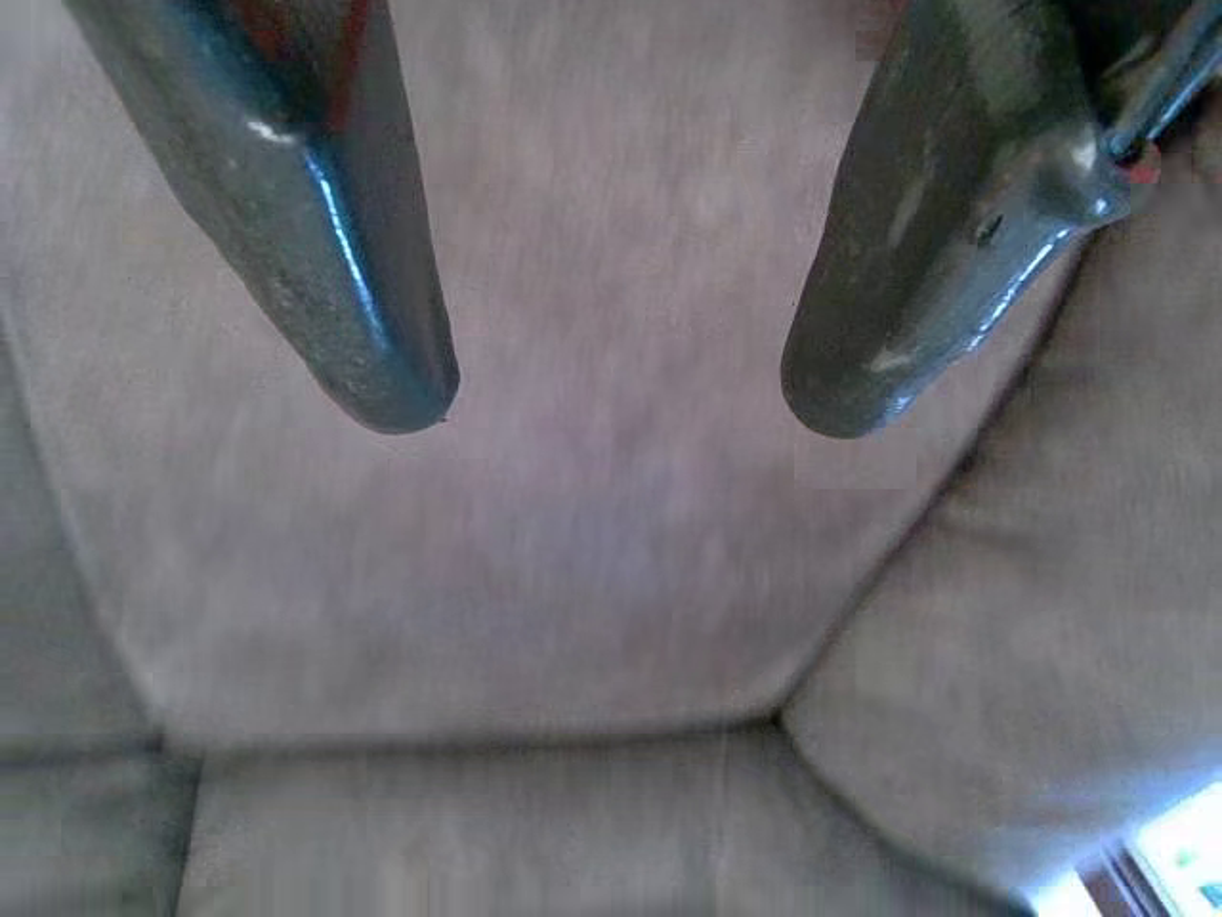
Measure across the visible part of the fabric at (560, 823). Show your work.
Physical span ≈ 48.5 cm
Edges: (197, 823), (854, 823)
Span in pixels = 854 − 197 = 657 px
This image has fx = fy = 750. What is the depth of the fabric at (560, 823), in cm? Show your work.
Distance from the camera = focal length × physical span ÷ span in pixels = 750 × 48.5 ÷ 657 = 55.4 cm
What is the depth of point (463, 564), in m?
0.41
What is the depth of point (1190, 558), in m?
0.35
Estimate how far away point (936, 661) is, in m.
0.48
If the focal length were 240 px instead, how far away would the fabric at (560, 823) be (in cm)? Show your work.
Distance from the camera = focal length × physical span ÷ span in pixels = 240 × 48.5 ÷ 657 = 17.7 cm
